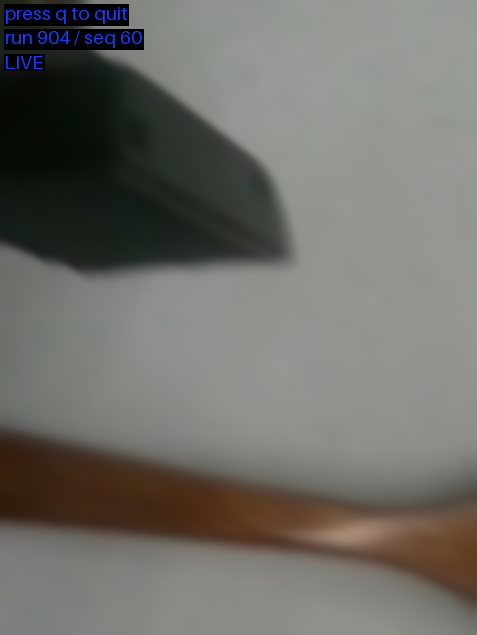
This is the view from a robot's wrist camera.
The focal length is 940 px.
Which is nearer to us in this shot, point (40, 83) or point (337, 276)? point (40, 83)
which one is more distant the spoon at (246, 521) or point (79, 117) the spoon at (246, 521)
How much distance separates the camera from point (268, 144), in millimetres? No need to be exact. 157 mm
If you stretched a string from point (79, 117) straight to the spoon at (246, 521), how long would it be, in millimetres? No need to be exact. 83 mm
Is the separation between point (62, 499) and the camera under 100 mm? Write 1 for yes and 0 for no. 0
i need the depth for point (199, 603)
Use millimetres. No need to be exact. 146 mm
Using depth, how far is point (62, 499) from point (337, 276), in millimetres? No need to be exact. 57 mm
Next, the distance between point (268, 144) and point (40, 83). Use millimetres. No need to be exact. 87 mm
